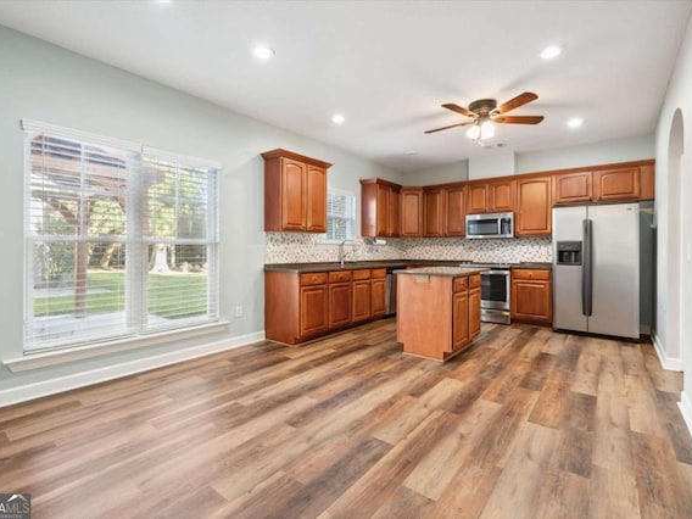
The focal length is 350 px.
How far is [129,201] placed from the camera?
3.34 m

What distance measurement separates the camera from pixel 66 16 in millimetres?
2506

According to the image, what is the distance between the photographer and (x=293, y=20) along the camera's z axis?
255 centimetres

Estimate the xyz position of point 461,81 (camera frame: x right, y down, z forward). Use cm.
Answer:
(115, -178, 345)

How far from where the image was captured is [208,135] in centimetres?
395

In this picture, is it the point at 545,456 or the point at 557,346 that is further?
the point at 557,346

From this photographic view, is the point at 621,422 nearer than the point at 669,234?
Yes

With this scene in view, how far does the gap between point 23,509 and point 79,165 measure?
2.59 m

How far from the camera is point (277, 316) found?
441 centimetres

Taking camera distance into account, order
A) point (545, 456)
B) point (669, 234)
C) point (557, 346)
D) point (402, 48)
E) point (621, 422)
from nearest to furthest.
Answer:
point (545, 456), point (621, 422), point (402, 48), point (669, 234), point (557, 346)

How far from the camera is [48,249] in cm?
284

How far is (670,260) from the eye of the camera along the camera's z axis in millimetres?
3422

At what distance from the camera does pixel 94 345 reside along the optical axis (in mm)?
3043

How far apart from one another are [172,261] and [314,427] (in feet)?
7.86

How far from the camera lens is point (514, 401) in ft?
8.76

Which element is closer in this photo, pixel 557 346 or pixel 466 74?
pixel 466 74

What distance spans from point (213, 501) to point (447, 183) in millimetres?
6216

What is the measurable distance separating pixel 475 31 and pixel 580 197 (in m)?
3.74

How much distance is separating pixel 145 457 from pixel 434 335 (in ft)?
8.91

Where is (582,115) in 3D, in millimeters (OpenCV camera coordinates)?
(2959, -1803, 4331)

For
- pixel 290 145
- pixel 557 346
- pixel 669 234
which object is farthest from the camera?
pixel 290 145

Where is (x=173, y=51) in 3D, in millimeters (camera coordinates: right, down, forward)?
(-1471, -1772, 2946)

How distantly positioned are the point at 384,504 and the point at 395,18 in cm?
304
